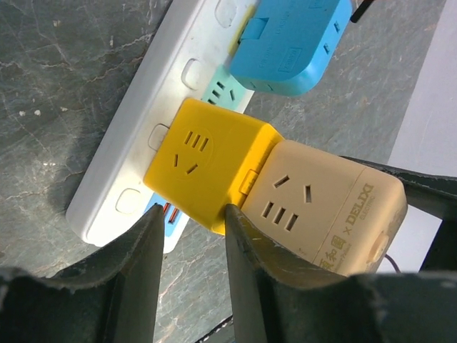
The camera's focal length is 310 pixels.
- If the image is turned a quarter turn counterclockwise, does the white power strip at (126, 179) end up lower or higher than the yellow cube socket at (204, 164)?
1. higher 2. lower
- 2.
- Someone behind the camera is looking at the yellow cube socket at (204, 164). Which way should they turn their head to see the white power strip at (126, 179), right or left?
1. left 2. right
- 1.
